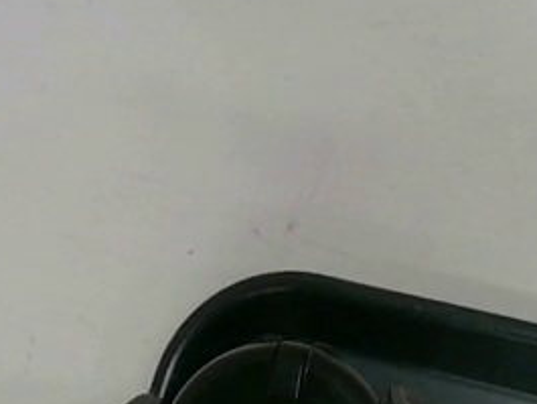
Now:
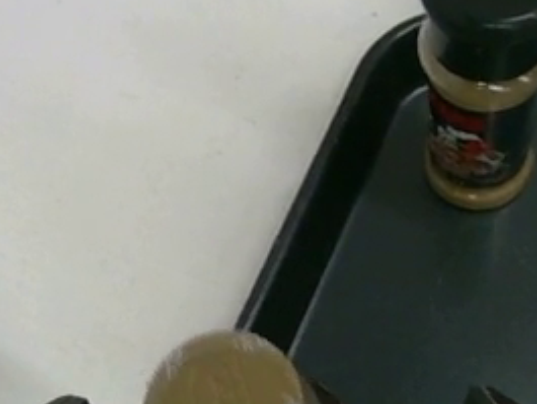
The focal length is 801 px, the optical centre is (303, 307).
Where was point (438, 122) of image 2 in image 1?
out of view
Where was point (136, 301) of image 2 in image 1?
out of view
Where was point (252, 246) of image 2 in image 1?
out of view
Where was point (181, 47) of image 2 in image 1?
out of view
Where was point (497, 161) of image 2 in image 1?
out of view
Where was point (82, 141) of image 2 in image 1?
out of view
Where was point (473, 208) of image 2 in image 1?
out of view
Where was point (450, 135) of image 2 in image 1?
out of view
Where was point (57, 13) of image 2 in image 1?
out of view
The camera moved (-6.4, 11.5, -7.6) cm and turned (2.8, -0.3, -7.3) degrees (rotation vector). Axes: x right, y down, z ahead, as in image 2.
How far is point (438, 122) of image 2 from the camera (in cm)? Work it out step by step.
Match in image 1: out of view, so can't triangulate
Estimated depth ≈ 26.3 cm
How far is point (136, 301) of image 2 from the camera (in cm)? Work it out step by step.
Match in image 1: out of view, so can't triangulate
Estimated depth ≈ 31.1 cm
